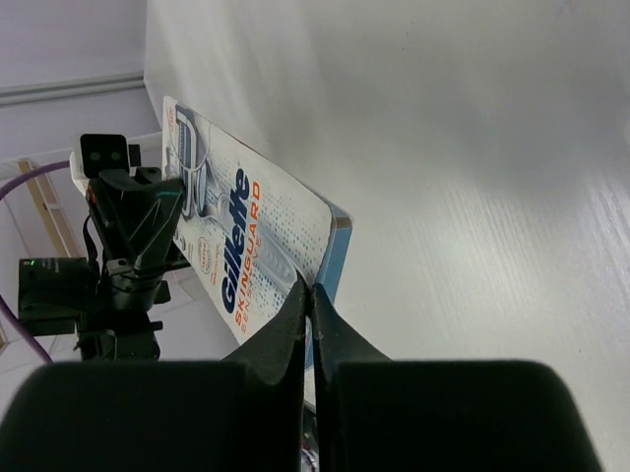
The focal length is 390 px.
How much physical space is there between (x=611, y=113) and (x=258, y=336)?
5.82 inches

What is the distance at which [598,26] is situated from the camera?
0.441 feet

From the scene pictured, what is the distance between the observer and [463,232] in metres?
0.217

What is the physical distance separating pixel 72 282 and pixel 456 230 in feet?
1.078

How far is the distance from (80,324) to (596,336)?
1.320ft

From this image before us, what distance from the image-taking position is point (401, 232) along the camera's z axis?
0.867 feet

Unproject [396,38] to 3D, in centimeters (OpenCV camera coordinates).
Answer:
(4.6, -11.1, 21.3)

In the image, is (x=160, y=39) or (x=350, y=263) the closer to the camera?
(x=350, y=263)

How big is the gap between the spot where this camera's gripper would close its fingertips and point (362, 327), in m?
0.219

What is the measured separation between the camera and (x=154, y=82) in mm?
788

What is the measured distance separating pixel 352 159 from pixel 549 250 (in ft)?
0.490

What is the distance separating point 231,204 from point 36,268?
24.4cm

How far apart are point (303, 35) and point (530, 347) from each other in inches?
10.16

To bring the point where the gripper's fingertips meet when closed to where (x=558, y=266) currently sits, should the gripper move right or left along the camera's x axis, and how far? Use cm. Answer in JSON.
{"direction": "right", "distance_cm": 11.4}

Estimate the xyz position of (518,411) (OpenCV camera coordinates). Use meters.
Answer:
(0.017, 0.014, 0.031)

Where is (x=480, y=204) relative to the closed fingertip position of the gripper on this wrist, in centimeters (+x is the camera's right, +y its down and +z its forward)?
(9.0, -3.8, 5.1)

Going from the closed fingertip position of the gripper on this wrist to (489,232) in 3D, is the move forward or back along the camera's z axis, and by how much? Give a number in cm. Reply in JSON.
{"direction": "forward", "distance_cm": 5.2}

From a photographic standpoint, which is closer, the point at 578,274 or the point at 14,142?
the point at 578,274

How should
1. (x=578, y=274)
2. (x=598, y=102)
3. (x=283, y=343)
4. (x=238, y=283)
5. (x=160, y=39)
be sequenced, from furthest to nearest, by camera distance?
1. (x=160, y=39)
2. (x=238, y=283)
3. (x=578, y=274)
4. (x=598, y=102)
5. (x=283, y=343)

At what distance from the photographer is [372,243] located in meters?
0.298

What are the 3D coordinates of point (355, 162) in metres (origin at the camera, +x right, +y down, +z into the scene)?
(0.031, -0.054, 0.283)

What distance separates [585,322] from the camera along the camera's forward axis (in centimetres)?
17.2

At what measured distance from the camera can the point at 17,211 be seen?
0.789 m

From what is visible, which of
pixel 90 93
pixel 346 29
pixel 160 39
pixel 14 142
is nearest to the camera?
pixel 346 29

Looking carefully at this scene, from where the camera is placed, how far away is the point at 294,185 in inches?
5.93

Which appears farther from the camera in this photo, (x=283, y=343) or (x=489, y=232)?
(x=489, y=232)

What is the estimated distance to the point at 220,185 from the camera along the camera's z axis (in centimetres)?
21.2
